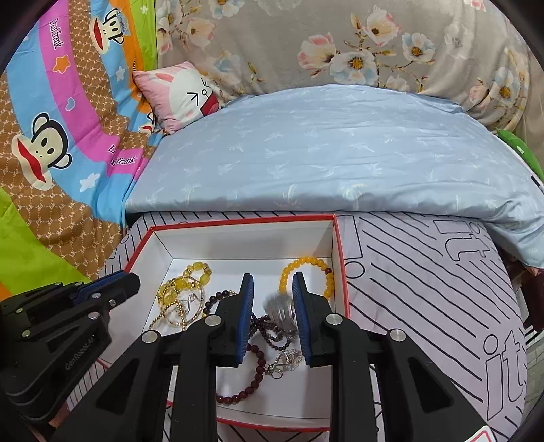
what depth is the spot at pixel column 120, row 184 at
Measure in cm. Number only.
40.1
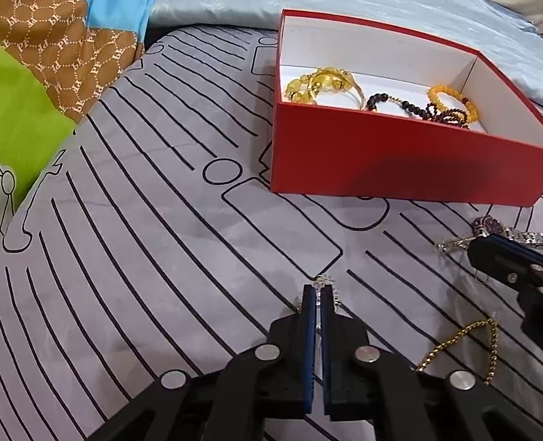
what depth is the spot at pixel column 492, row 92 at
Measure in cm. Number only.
23.7
